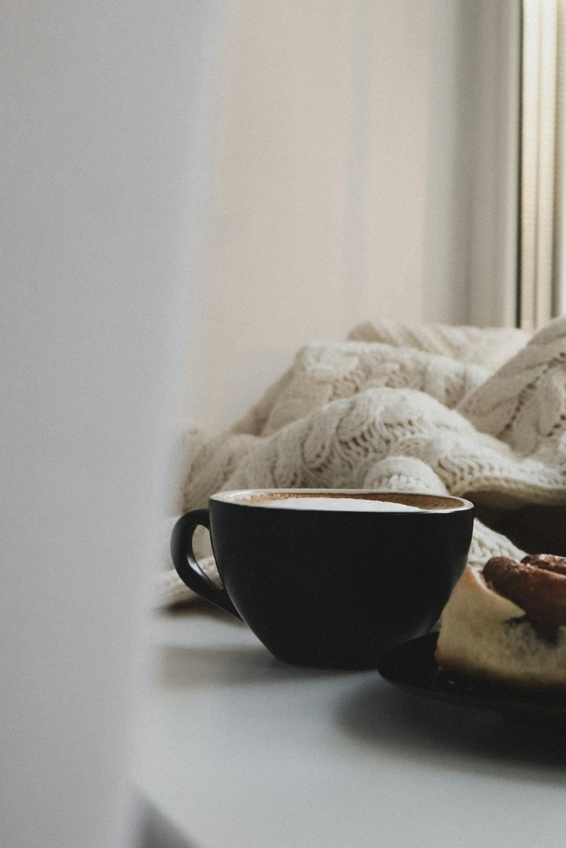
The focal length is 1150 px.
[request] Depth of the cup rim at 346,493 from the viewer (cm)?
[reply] 52.1 cm
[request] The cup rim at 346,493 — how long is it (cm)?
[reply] 11.0 cm
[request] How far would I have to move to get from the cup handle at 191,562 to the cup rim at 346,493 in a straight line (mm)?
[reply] 76 mm
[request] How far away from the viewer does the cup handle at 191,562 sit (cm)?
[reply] 50.5 cm
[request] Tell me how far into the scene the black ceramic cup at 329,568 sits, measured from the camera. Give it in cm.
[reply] 45.0 cm
